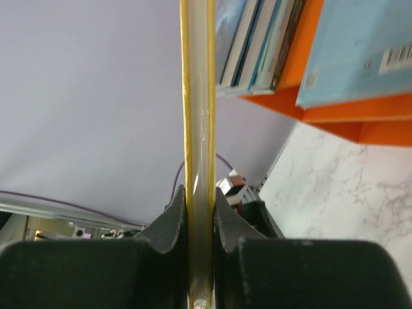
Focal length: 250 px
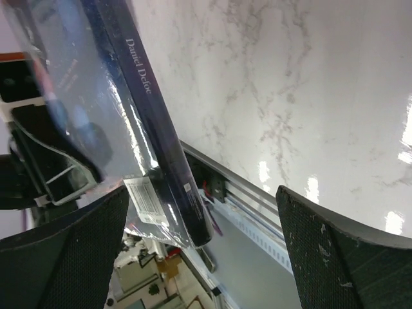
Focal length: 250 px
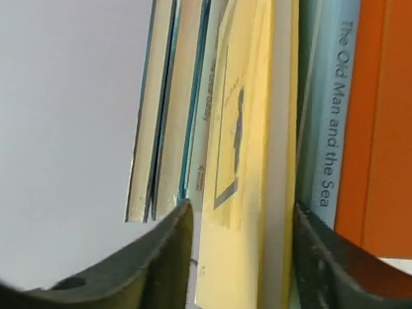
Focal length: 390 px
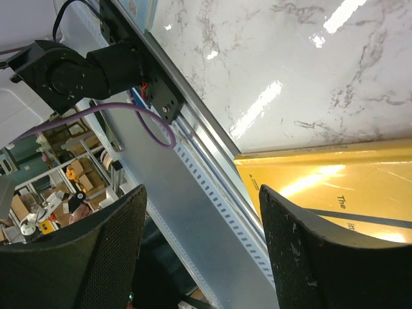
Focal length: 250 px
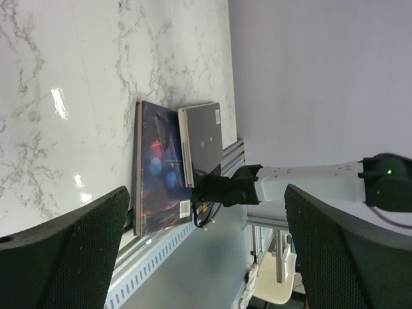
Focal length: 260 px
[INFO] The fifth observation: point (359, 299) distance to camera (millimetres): 73
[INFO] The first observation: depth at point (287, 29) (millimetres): 354
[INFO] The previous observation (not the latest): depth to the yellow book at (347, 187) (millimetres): 191
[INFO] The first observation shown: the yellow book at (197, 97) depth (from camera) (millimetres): 99
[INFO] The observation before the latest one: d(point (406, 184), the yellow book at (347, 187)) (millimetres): 38
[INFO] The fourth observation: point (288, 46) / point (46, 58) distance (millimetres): 246
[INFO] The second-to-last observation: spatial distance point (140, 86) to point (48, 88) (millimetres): 127
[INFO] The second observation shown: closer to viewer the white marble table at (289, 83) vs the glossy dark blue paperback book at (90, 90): glossy dark blue paperback book
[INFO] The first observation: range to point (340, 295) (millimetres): 30
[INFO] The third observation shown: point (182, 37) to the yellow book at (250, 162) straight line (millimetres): 216
